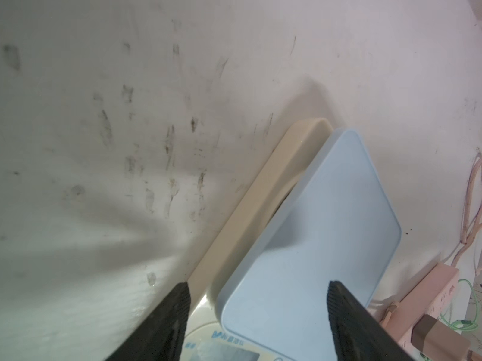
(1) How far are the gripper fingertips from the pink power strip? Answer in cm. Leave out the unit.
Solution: 33.8
